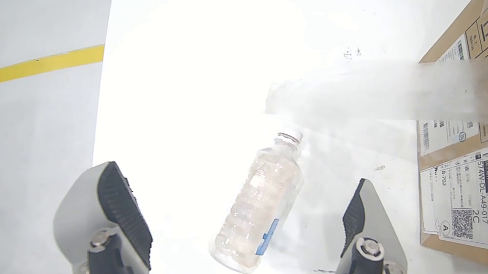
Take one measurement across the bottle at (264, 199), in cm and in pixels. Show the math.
True size ≈ 18.0 cm
Opposite edges: (228, 267), (300, 132)
Size in the image = sqrt((300 - 228)^2 + (267 - 132)^2) = 153 px
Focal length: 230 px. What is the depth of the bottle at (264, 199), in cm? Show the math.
Distance from the camera = focal length * true size / size in the image = 230 * 18.0 / 153 = 27.1 cm
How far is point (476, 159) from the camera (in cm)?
18.9
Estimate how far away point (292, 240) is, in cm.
30.7
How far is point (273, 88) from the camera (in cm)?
34.0
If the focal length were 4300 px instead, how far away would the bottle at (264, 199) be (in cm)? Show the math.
Distance from the camera = focal length * true size / size in the image = 4300 * 18.0 / 153 = 505.9 cm
